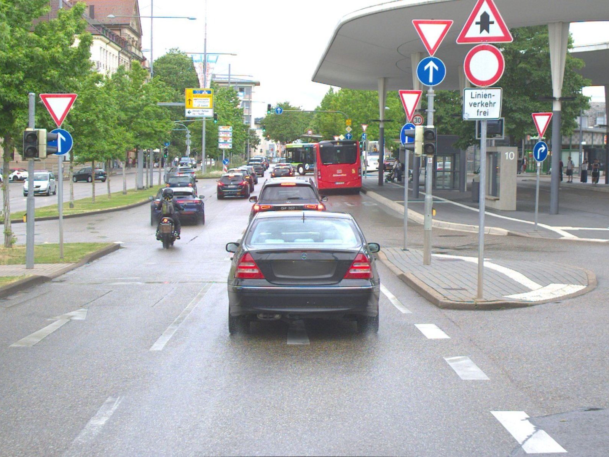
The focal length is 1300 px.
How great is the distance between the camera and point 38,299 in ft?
64.5

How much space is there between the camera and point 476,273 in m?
23.3

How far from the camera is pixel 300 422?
9223mm

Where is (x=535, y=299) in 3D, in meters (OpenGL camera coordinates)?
(3.32, -1.02, -18.81)

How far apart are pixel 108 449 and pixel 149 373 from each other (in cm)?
348

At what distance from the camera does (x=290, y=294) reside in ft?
44.0

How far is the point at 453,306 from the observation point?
1807cm

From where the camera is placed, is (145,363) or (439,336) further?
(439,336)

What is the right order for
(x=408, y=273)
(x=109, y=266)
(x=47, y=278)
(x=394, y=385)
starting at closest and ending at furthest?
(x=394, y=385) < (x=47, y=278) < (x=408, y=273) < (x=109, y=266)

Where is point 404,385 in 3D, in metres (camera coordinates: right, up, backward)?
(0.84, -1.31, -10.97)

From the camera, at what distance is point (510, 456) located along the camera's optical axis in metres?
8.20

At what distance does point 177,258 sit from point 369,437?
21472mm

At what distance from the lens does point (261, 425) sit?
356 inches

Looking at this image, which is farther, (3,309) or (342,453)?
(3,309)

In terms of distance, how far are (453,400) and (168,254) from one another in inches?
857

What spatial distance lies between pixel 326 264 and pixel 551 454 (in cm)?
561

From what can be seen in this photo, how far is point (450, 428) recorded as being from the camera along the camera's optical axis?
9.04 metres

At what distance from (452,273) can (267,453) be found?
50.5ft

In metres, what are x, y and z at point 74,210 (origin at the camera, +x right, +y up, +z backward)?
(-10.05, 0.78, -57.08)

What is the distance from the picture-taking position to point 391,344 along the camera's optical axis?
1376cm

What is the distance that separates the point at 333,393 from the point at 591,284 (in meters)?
12.3

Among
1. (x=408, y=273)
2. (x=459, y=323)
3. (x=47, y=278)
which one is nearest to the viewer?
(x=459, y=323)
